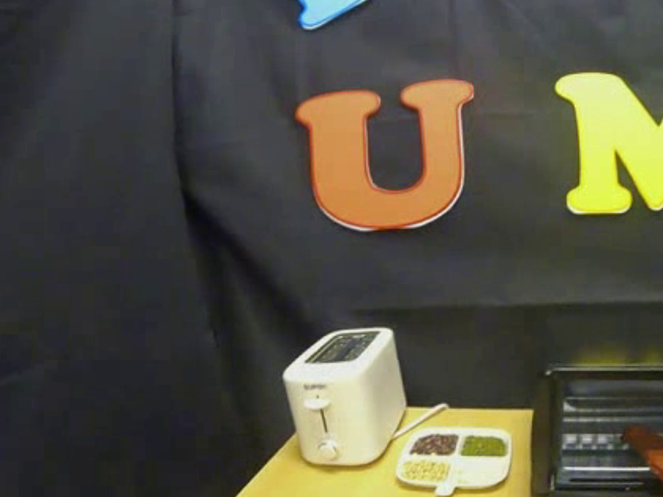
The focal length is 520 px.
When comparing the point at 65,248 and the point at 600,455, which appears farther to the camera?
the point at 65,248

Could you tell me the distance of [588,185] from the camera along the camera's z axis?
2.332ft

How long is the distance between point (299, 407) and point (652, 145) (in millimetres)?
695

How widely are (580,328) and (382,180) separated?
0.429 metres

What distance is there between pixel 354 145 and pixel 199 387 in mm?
555

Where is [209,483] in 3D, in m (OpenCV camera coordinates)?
(-0.261, 0.494, 0.864)

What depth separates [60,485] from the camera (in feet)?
2.225

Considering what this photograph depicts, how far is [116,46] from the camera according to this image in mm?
801

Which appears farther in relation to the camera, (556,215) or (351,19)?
(351,19)

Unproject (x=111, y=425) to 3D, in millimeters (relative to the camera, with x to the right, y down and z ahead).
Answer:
(-394, 311, 761)

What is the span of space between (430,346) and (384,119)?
0.443 m

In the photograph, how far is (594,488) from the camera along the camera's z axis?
43.2cm

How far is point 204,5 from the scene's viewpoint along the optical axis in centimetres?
89.0

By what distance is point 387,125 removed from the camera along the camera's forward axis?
82.9 centimetres

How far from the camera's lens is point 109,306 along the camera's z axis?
790 mm

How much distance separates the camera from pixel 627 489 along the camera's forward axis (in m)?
0.414

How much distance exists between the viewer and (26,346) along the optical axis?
0.686 m

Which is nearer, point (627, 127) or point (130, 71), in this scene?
point (627, 127)

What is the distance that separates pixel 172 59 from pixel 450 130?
0.550m

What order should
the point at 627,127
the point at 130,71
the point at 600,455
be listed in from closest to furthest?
the point at 600,455 < the point at 627,127 < the point at 130,71

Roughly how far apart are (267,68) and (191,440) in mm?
784

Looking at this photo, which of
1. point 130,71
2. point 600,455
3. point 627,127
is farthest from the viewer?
point 130,71

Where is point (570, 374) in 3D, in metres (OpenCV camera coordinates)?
(0.232, 0.135, 0.435)
